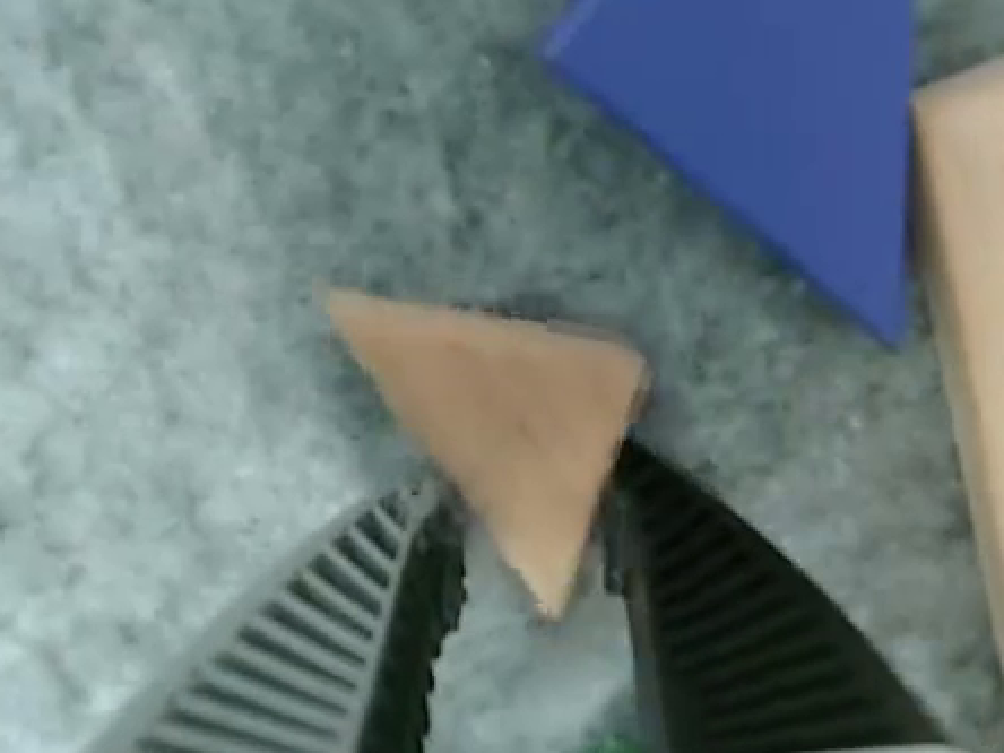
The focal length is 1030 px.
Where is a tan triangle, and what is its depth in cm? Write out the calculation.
Position in the image: (521, 405)
Edges: (437, 459), (599, 337)
Size in the image = sqrt((599 - 437)**2 + (459 - 337)**2) = 203 px
True size ~ 2.2 cm
Distance from the camera = focal length * true size / size in the image = 1030 * 2.2 / 203 = 11.2 cm
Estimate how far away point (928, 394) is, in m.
0.121
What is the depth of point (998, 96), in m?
0.099
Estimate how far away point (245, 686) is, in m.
0.089
